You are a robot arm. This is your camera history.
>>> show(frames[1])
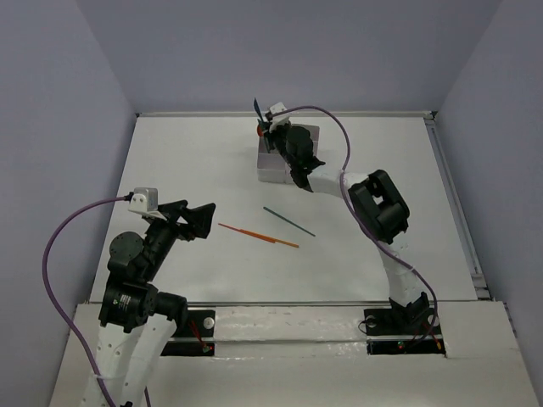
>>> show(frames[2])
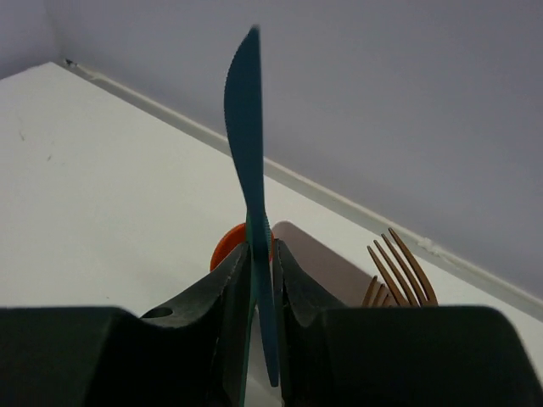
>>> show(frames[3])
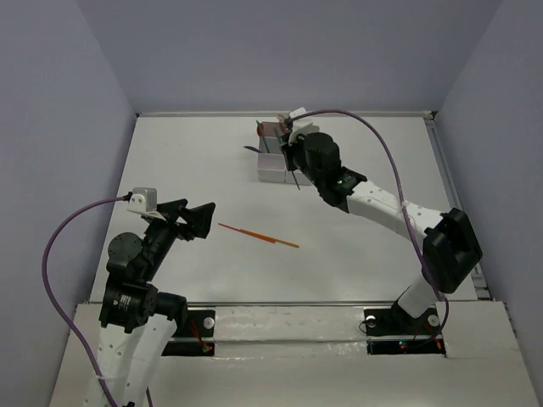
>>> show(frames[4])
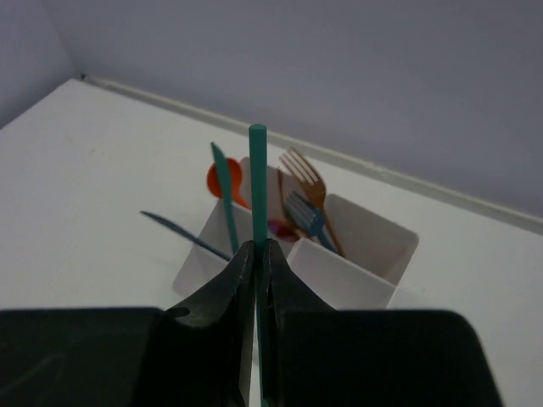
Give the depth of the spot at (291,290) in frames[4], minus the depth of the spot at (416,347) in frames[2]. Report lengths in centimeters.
5.9 centimetres
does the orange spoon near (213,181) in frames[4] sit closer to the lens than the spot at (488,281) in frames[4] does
yes
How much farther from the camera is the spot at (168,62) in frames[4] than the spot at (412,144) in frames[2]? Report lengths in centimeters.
23.2 centimetres
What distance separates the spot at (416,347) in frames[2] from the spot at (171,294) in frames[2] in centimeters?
approximately 29.9 centimetres
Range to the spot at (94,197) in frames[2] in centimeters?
approximately 36.1 centimetres
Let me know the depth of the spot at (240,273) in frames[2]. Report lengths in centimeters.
approximately 10.6 centimetres
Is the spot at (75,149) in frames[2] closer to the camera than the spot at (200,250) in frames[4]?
no
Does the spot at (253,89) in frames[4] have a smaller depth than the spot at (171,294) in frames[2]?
no
